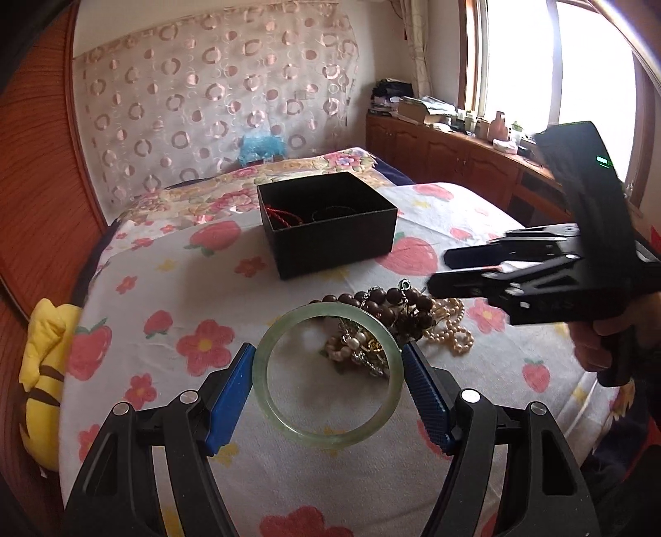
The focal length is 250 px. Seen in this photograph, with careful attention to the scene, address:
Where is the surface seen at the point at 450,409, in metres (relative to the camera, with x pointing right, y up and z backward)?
(0.039, -0.042, -0.068)

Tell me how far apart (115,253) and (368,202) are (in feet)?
2.899

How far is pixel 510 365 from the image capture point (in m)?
0.169

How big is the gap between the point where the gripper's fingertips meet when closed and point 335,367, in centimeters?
5.7

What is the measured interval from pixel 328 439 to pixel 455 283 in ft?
0.391

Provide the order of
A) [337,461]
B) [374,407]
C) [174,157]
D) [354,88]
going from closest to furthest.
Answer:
[337,461] → [374,407] → [174,157] → [354,88]

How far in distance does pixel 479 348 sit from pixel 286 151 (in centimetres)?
212.9

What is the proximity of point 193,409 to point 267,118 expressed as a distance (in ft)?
7.096

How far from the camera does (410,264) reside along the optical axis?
0.266 m

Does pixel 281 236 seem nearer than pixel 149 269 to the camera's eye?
Yes

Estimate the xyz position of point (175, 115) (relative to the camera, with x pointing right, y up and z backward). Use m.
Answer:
(-1.151, 1.238, -1.328)

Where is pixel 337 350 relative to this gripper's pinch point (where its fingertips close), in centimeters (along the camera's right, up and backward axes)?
(0.5, -1.6, -5.2)

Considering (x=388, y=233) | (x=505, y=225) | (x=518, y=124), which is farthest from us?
(x=518, y=124)

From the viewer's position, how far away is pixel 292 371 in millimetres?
177

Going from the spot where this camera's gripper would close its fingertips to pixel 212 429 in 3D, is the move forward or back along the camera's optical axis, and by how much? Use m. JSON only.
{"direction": "back", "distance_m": 0.068}

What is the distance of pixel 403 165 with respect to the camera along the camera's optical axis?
5.906ft

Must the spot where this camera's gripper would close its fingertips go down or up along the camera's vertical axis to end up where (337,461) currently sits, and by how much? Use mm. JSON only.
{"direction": "down", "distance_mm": 76}

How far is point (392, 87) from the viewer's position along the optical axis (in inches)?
64.24

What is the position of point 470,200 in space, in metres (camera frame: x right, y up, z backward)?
(0.263, 0.152, -0.407)

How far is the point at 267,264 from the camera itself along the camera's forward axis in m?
0.269

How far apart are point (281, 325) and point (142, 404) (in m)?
0.152

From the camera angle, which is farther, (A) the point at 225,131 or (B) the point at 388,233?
(A) the point at 225,131

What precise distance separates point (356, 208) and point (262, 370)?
0.863 feet

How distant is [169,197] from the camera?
107.0 cm

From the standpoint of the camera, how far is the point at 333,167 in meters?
1.294

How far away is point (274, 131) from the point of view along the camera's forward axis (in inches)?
70.39

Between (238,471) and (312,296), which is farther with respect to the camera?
(312,296)
